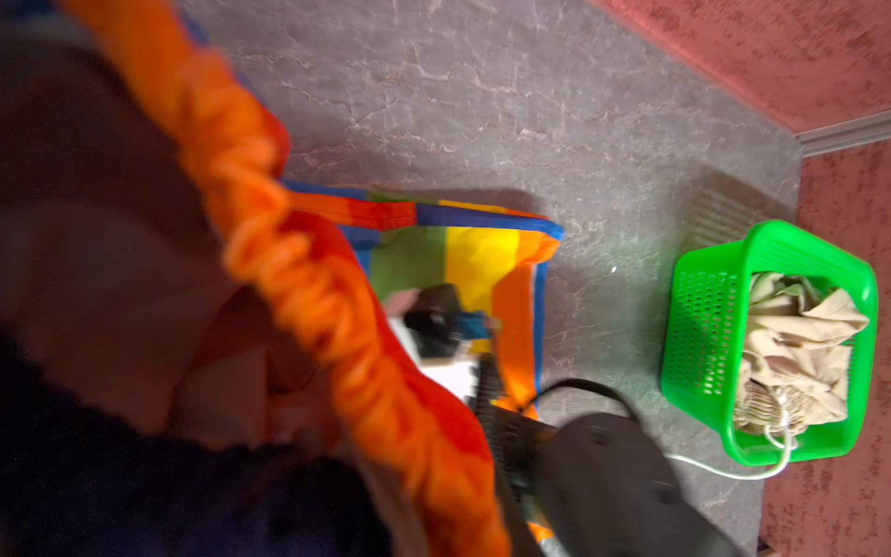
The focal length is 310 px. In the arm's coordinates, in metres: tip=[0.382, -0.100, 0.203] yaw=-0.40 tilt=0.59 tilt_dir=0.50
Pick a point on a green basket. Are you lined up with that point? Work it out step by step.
Green basket: pixel (713, 273)
Where the gripper would land: (351, 337)
Gap right in the picture ~ 0.419 m
Gap up in the picture ~ 0.050 m
Picture right, in the arm's axes = (cos(yaw), sin(yaw)) = (cos(-0.40), sin(-0.40)) = (0.921, -0.389)
Picture up, in the arm's axes = (-sin(yaw), cos(yaw)) = (0.389, 0.921)
Move = gap right * picture right + gap up * picture up = 0.419 * (0.921, -0.389) + 0.050 * (0.389, 0.921) = (0.405, -0.117) m
Goal = tip + move = (0.382, -0.100) + (0.405, -0.117) = (0.787, -0.217) m
Distance to move = sqrt(0.405**2 + (-0.117)**2) = 0.422 m
Lined up (within 0.02 m)? 0.422 >= 0.02, so no
